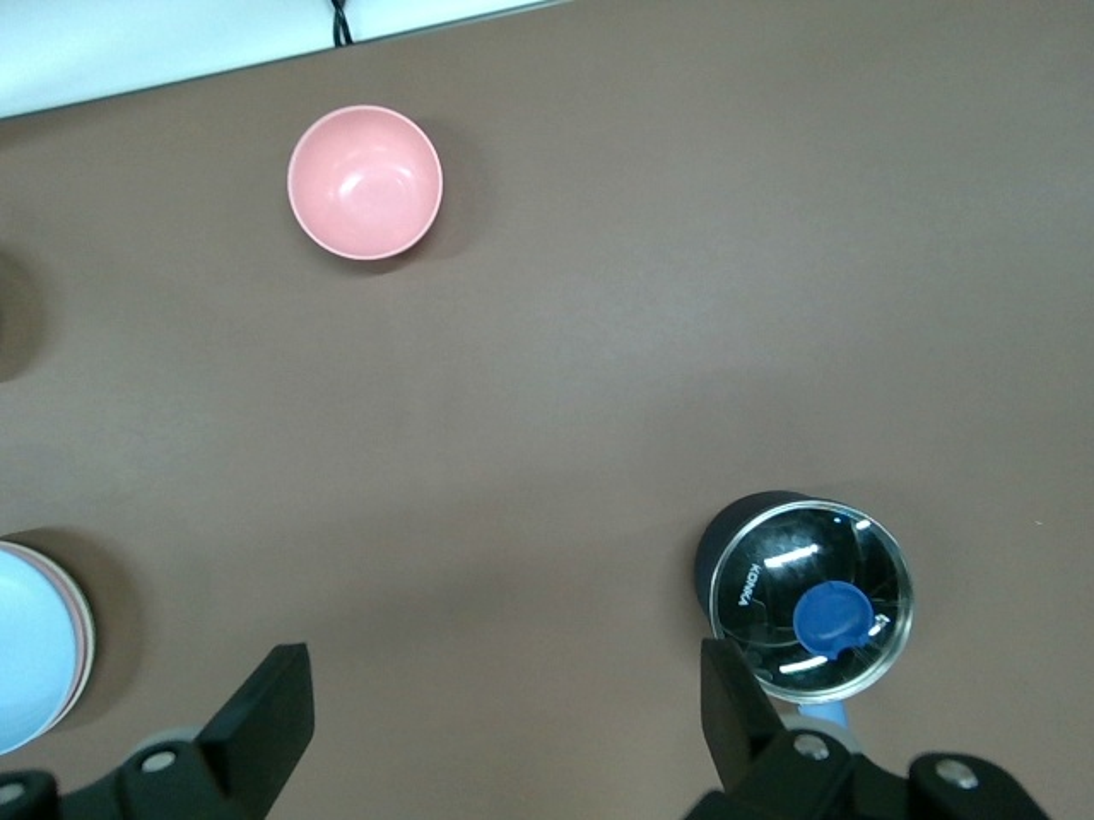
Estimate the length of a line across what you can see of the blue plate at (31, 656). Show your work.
Actual size ≈ 15.0 cm
Opposite edges: (39, 573), (39, 735)
Apparent size = 735 − 573 = 162 px
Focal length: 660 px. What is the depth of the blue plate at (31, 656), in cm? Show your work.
Distance from the camera = focal length × actual size / apparent size = 660 × 15.0 / 162 = 61.1 cm
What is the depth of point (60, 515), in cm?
63.1
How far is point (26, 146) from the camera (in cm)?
62.7
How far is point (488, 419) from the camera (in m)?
0.63
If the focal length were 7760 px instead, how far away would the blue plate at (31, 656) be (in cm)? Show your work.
Distance from the camera = focal length × actual size / apparent size = 7760 × 15.0 / 162 = 718.5 cm
